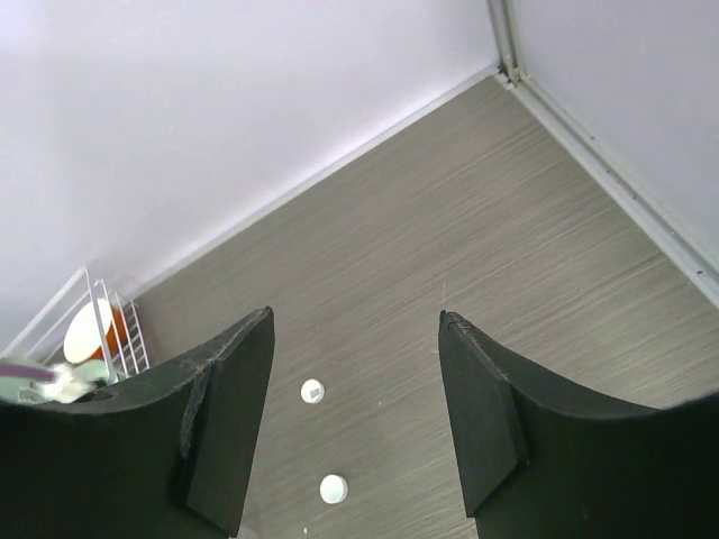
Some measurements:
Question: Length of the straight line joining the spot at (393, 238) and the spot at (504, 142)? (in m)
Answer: Around 0.219 m

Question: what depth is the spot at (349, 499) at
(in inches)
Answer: Around 20.4 in

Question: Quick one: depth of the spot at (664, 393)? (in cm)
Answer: Around 43.3 cm

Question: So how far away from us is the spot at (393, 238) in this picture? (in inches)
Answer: Around 26.0 in

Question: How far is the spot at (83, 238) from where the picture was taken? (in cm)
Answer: Around 77.0 cm

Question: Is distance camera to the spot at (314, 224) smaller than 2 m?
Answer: Yes

